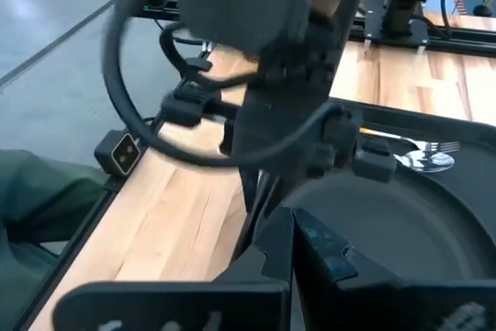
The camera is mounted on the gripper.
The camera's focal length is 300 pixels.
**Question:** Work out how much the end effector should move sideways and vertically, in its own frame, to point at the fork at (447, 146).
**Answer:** 26 centimetres right, then 7 centimetres down

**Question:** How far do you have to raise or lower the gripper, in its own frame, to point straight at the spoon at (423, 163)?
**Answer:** 8 centimetres down

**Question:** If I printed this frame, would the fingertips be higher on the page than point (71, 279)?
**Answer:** yes

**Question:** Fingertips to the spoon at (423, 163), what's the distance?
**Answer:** 37 centimetres

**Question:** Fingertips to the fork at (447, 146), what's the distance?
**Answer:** 42 centimetres

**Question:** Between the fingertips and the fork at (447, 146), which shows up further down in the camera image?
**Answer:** the fingertips

